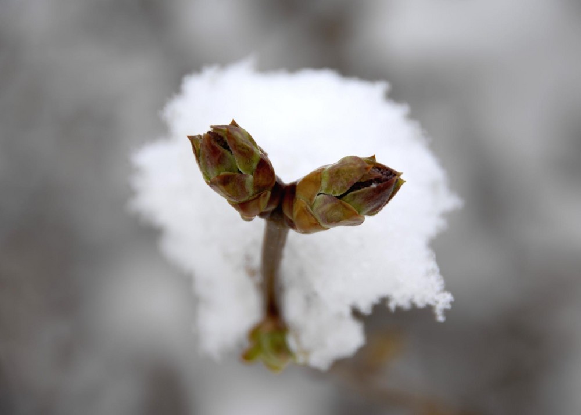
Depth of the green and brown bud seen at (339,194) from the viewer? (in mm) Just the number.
71
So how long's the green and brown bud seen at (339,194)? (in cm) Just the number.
1.2
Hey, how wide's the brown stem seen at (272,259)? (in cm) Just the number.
0.2
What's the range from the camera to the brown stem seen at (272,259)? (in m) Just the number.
0.087
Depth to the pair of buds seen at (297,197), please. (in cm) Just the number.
7.4
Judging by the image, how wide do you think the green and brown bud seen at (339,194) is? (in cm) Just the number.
0.6
